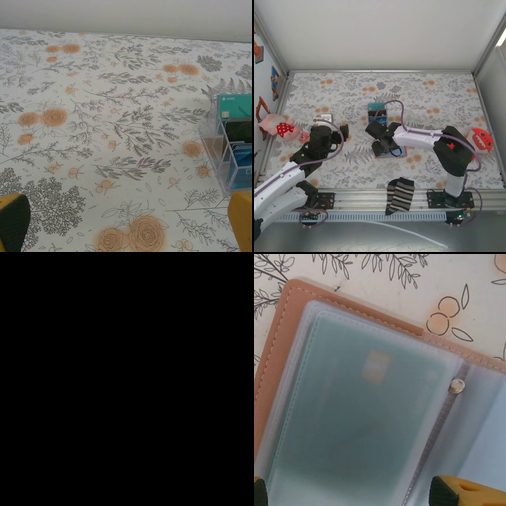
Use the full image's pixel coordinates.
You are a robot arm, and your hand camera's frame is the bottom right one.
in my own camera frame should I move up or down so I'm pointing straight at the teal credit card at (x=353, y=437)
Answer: up
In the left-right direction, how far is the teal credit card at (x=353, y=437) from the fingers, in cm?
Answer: right: 0.2
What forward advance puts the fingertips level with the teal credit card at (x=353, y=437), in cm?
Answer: 1.7
